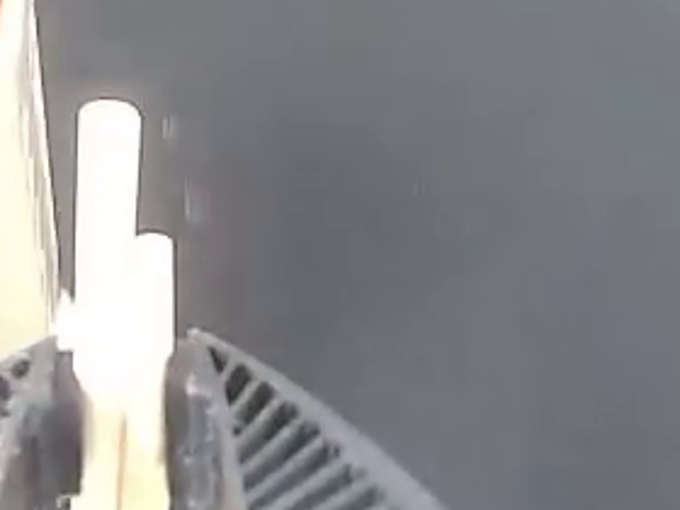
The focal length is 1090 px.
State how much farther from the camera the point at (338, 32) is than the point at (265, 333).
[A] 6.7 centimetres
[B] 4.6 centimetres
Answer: [A] 6.7 centimetres
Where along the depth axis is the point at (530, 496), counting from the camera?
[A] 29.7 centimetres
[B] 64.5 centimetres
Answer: [A] 29.7 centimetres
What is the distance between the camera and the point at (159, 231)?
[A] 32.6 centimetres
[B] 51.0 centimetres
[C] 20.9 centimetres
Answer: [A] 32.6 centimetres
